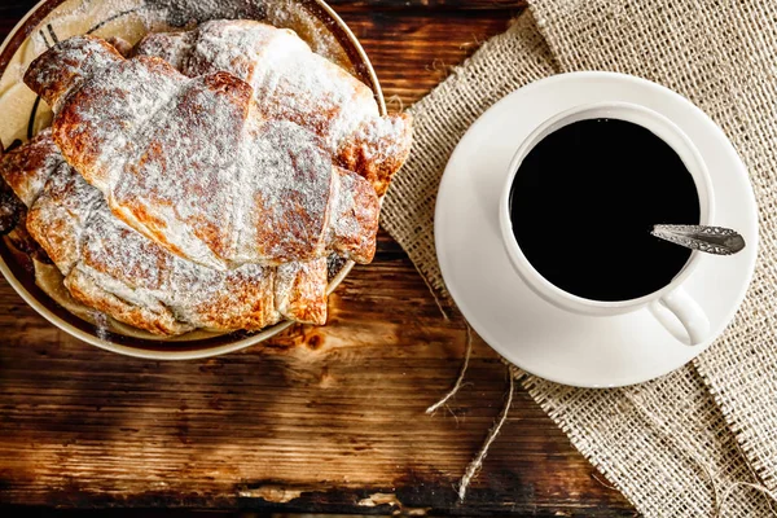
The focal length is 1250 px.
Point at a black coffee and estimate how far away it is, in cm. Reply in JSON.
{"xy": [602, 209], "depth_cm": 53.9}
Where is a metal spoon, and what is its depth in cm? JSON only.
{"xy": [702, 238], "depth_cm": 52.5}
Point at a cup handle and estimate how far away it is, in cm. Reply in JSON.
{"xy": [683, 316], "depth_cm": 53.0}
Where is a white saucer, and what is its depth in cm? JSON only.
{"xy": [541, 319], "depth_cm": 60.2}
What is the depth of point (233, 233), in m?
0.52
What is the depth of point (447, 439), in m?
0.65
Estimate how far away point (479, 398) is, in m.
0.65
